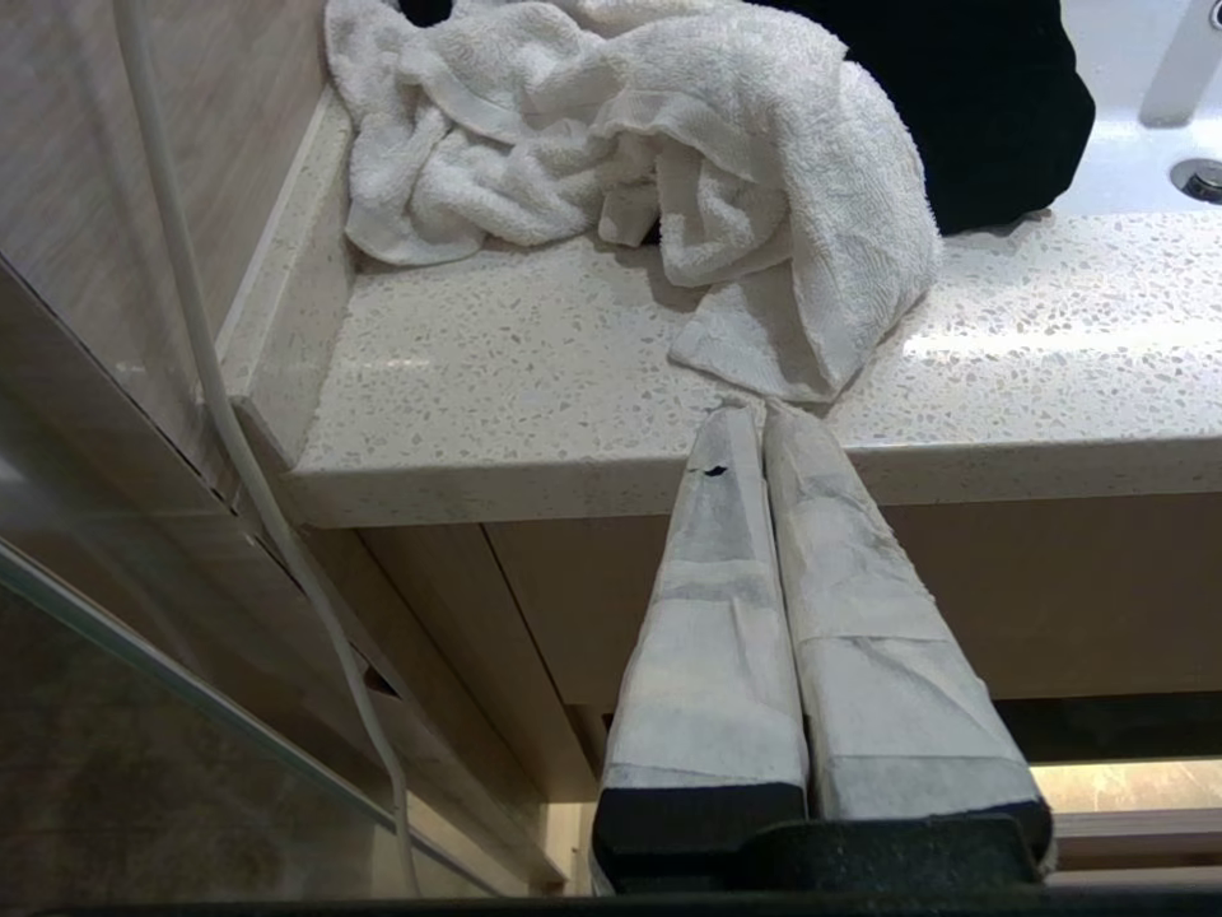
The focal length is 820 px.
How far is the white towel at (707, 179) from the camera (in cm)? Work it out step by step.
Actual size ≈ 29.0 cm
Edge pixels: (327, 46), (935, 259)
Size in pixels = √((935 − 327)² + (259 − 46)²) = 644 px
Depth = focal length × actual size ÷ size in pixels = 820 × 29.0 ÷ 644 = 36.9 cm
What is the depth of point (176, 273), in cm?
25.3
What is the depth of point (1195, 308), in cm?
35.0
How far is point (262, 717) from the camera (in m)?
0.376
